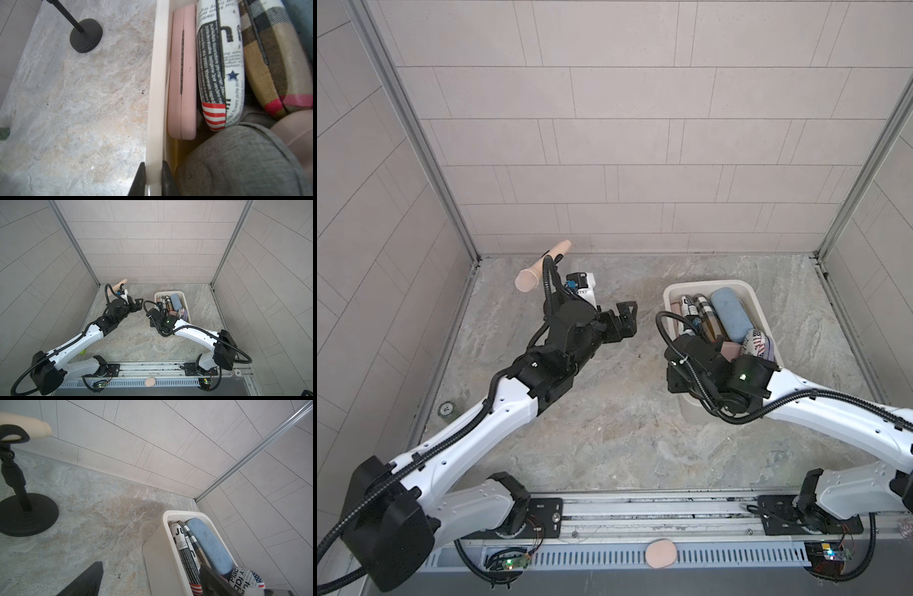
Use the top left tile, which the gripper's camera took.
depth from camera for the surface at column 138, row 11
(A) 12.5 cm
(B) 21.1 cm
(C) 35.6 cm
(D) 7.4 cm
C
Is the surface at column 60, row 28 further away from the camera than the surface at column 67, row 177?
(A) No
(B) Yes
B
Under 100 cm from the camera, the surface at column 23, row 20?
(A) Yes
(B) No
A
